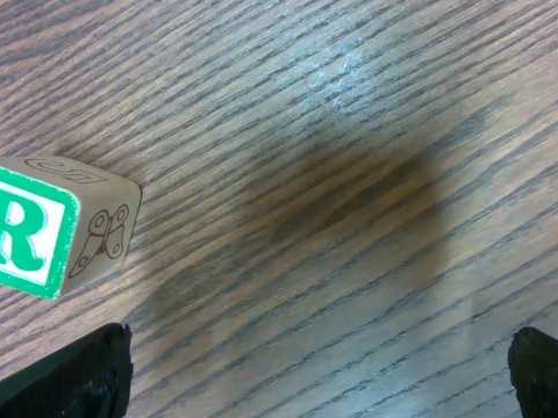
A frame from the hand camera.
Q: In the wrist image, what vertical offset does the cube at x=48, y=208 have from the end effector's pointing axis?
A: 3.3 cm up.
Q: What's the left-right separation from the fingertips to the cube at x=48, y=208?
A: 6.9 cm left.
Q: how far away is the cube at x=48, y=208 from the camera in this shot
A: 9.2 cm.
